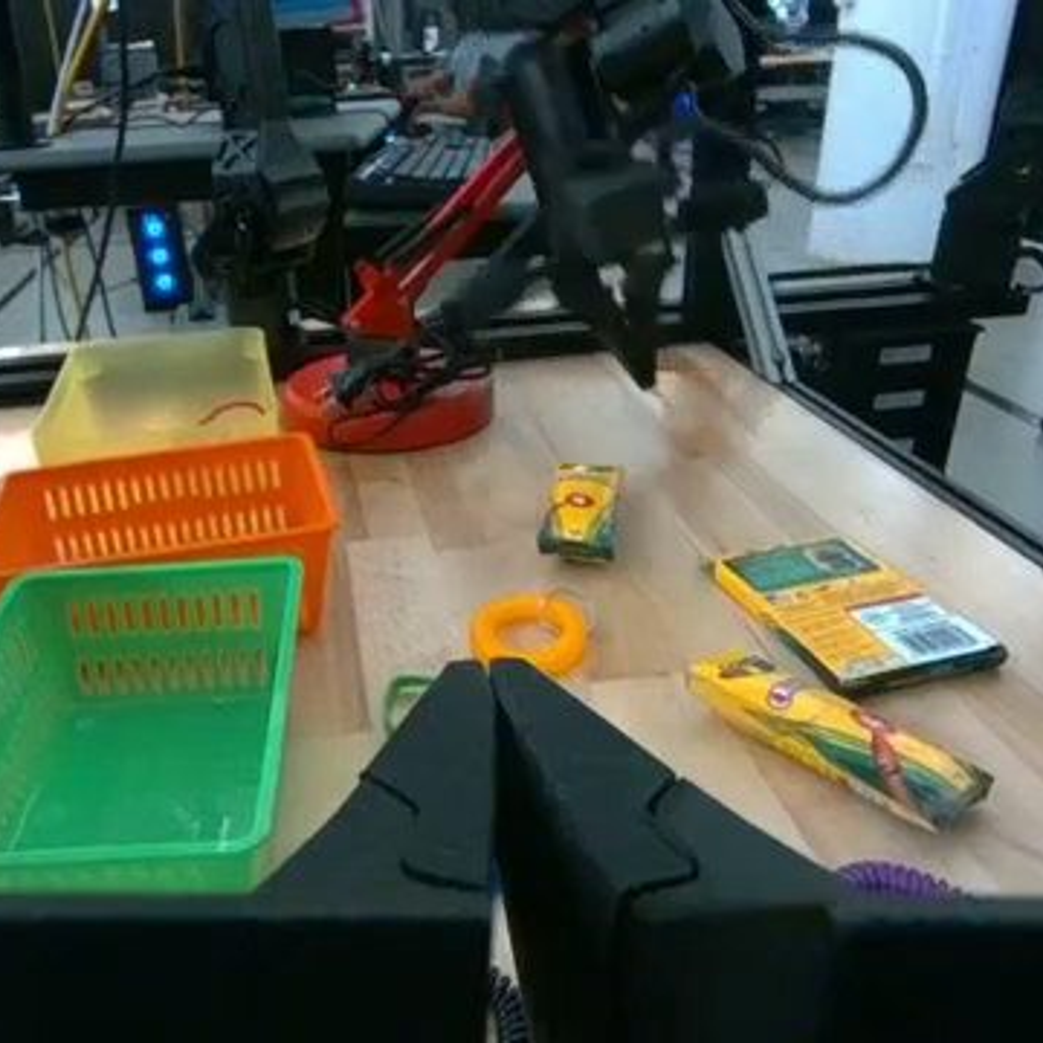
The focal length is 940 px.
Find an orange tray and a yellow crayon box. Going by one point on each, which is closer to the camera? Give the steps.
Orange tray: pixel (233, 496), depth ~ 47.9 cm
Yellow crayon box: pixel (908, 777), depth ~ 29.1 cm
Comparison: 29.1 < 47.9
Closer: yellow crayon box
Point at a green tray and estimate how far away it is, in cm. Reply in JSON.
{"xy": [85, 772], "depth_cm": 34.5}
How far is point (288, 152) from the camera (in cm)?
66.8
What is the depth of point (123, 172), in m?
1.07
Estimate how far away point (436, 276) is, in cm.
72.4
